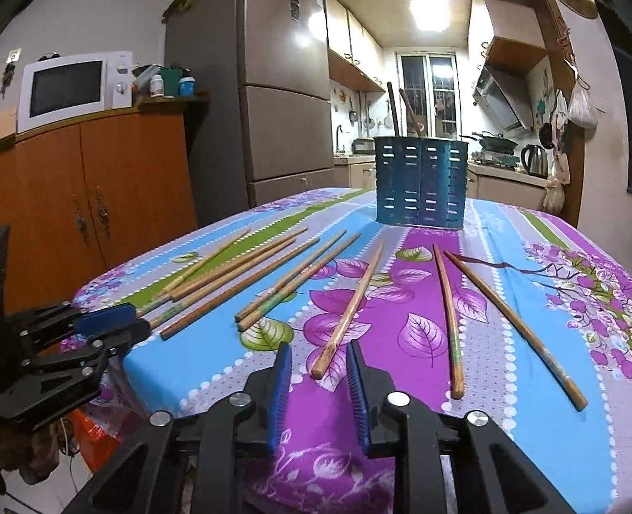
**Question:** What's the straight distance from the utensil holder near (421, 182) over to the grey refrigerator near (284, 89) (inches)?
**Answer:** 30.8 inches

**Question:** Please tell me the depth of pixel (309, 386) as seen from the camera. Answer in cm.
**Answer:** 13.0 centimeters

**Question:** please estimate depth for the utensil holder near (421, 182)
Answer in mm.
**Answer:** 372 millimeters

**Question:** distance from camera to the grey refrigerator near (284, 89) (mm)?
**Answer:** 879 millimeters

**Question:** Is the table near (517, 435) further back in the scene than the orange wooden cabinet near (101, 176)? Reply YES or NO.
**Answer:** NO

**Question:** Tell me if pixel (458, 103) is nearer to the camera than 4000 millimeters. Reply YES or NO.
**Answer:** YES

